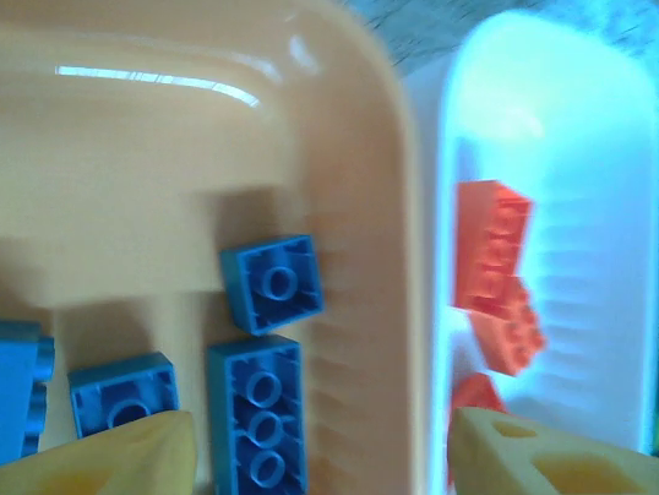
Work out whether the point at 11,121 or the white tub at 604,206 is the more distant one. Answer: white tub at 604,206
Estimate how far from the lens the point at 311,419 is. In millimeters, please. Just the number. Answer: 210
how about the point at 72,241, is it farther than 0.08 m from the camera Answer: yep
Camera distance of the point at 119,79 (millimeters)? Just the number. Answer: 161
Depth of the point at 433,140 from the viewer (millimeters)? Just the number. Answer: 170
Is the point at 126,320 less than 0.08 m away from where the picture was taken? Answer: nope
